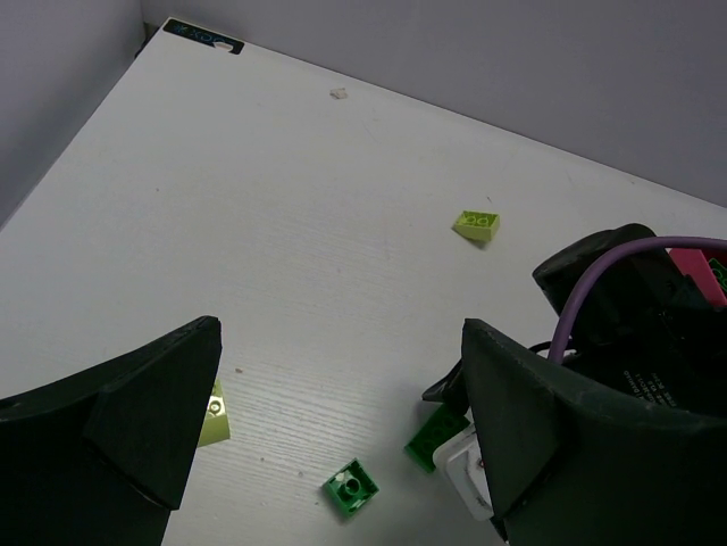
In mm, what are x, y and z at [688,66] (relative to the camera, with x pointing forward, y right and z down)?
(601, 455, -286)

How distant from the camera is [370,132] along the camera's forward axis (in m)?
0.626

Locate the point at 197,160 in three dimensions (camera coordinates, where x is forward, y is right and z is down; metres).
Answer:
(0.520, -0.185, -0.136)

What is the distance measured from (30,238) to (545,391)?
48.7 cm

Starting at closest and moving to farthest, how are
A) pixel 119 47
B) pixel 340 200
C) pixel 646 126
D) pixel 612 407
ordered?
pixel 612 407
pixel 340 200
pixel 119 47
pixel 646 126

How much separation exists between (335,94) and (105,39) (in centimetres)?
30.9

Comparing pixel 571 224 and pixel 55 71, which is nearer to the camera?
pixel 55 71

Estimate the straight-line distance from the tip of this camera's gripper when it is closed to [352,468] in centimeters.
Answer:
26.7

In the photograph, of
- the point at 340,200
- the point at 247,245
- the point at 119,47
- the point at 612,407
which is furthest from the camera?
the point at 119,47

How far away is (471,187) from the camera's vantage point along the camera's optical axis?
623mm

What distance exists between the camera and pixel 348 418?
409mm

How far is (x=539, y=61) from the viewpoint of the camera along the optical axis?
24.61 inches

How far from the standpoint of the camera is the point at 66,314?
39.3 cm

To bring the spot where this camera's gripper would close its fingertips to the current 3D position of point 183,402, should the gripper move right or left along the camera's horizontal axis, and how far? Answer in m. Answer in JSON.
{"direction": "left", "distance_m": 0.041}

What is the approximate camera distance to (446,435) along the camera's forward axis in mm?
413

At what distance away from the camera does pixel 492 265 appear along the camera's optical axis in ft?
1.819

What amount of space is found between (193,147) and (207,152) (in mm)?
18

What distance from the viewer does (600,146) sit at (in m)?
0.718

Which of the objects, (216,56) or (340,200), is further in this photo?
(216,56)

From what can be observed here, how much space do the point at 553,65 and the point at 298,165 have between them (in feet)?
1.288

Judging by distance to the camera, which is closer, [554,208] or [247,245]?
[247,245]

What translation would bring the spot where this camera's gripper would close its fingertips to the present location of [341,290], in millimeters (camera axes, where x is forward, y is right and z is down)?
(330, -9, -3)

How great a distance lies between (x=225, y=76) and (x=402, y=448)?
52.7 centimetres

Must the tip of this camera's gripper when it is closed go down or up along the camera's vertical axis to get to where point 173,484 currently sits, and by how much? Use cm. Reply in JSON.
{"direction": "down", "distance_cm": 3.6}

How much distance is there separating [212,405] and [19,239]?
0.248 m

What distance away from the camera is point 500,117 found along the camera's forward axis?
0.704 metres

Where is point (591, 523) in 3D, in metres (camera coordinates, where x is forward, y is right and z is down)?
(0.070, 0.037, 0.039)
